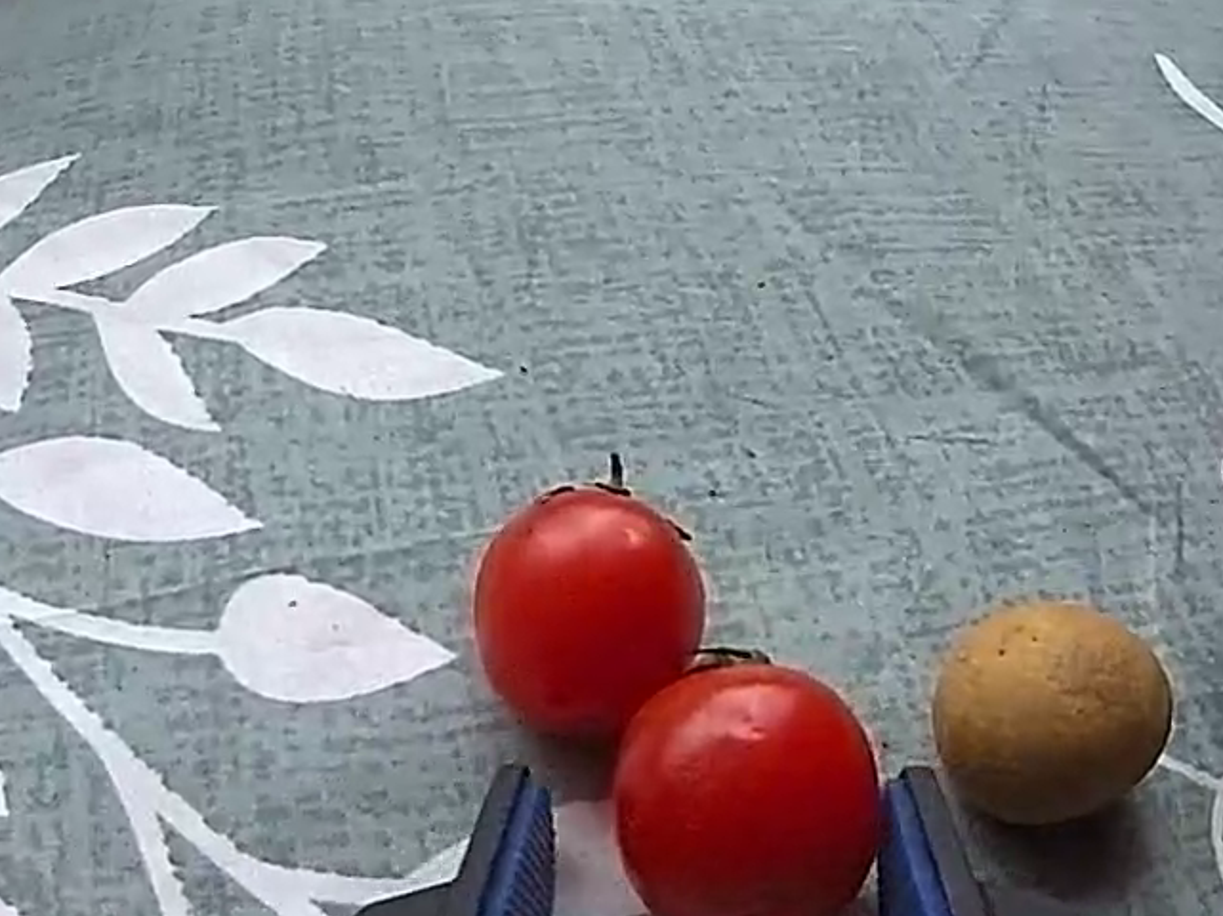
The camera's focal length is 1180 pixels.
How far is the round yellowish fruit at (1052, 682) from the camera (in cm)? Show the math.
Actual size ≈ 2.6 cm
Endpoints: (1052, 600), (1052, 827)
Apparent size = 827 − 600 = 227 px
Distance from the camera = focal length × actual size ÷ apparent size = 1180 × 2.6 ÷ 227 = 13.5 cm
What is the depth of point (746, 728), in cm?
11.5
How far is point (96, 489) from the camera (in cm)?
15.1
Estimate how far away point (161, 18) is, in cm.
22.9
